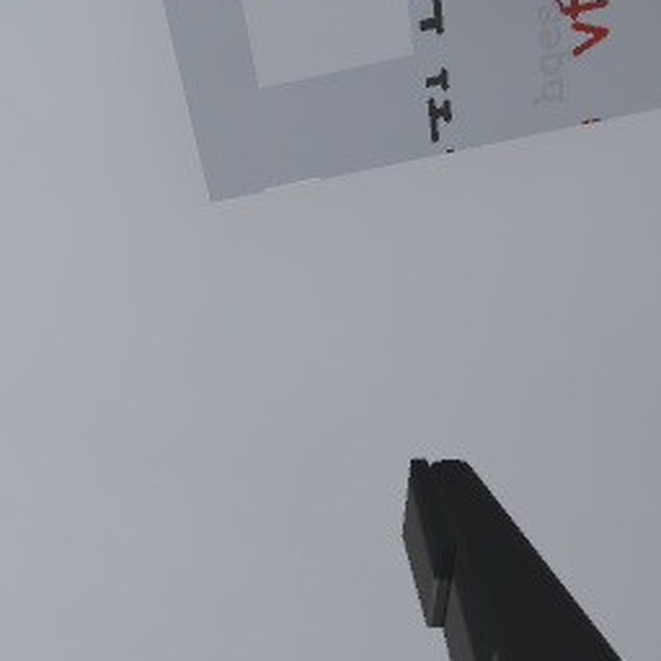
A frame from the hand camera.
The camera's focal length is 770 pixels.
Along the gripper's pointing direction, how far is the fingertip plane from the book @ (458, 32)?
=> 3.9 in
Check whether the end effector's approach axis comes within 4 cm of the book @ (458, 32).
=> No
